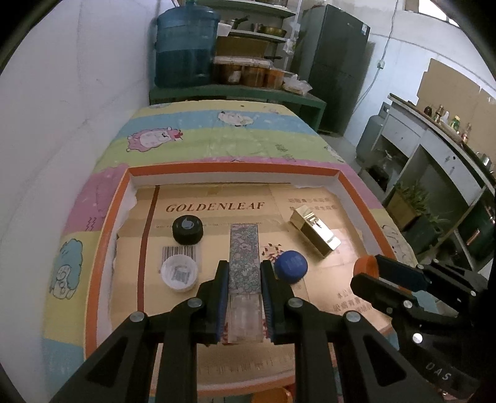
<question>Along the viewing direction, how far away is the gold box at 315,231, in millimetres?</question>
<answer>Roughly 187 mm</answer>
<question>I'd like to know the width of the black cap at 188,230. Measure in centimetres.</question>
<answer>Roughly 2.9 cm</answer>
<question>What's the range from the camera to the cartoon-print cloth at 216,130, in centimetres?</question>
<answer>Roughly 36.2 cm</answer>
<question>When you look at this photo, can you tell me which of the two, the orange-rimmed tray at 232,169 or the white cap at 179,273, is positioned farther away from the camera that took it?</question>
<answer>The orange-rimmed tray</answer>
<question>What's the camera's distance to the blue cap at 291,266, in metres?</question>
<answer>Roughly 0.161 m</answer>
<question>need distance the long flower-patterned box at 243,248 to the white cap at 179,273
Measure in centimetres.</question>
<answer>Roughly 6.8 cm</answer>
